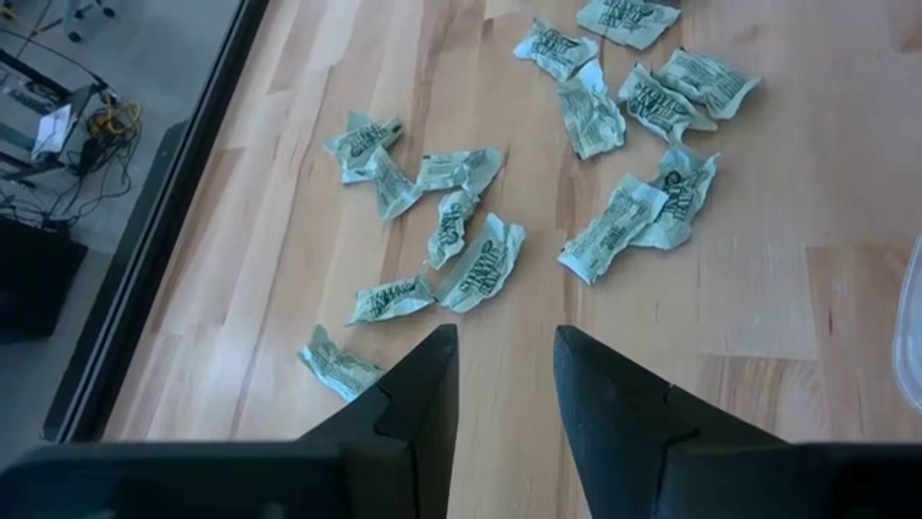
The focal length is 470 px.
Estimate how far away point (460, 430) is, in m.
0.230
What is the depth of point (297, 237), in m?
0.336
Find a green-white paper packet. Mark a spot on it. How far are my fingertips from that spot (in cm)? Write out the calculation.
Where the fingertips would meet: at (508, 345), depth ≈ 11.0 cm
Green-white paper packet: at (636, 202), depth ≈ 22.6 cm
Forward = object depth − fingertip depth = 22.6 − 11.0 = 11.6 cm
Right of the fingertips ≈ 7.3 cm
Down from the fingertips ≈ -4.9 cm
Total distance = √(forward² + right² + down²) = √(11.6² + 7.3² + (-4.9)²) = 14.6 cm
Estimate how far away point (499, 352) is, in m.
0.237
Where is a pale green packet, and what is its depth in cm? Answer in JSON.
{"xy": [686, 173], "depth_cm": 22.4}
